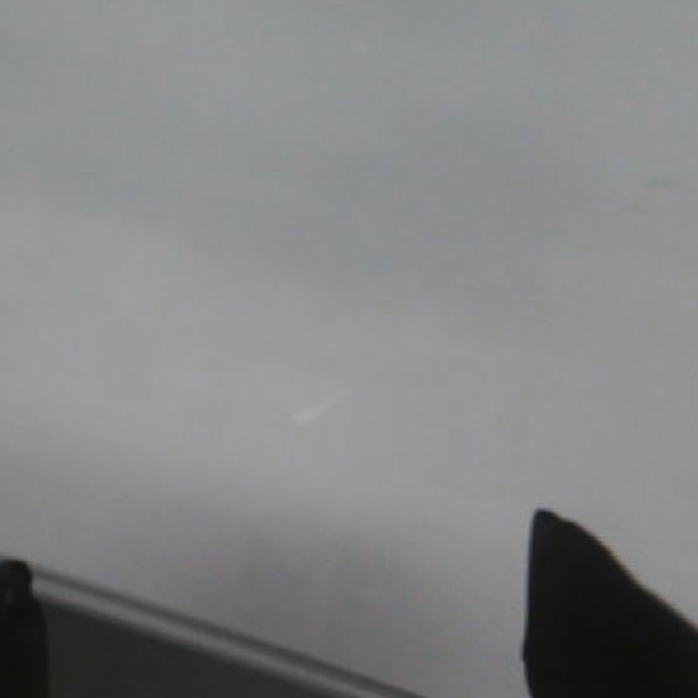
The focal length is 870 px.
Range to the whiteboard @ x=245, y=242? Reply in plain English. 30.5 cm.
Horizontally speaking, is the whiteboard @ x=245, y=242 right of the tool tip? Write 1 for yes and 0 for no. 0
Report the whiteboard @ x=245, y=242's offset above or below the gripper's aim line in the gripper's own frame. Reply in plain English. Should be 0.9 cm up.
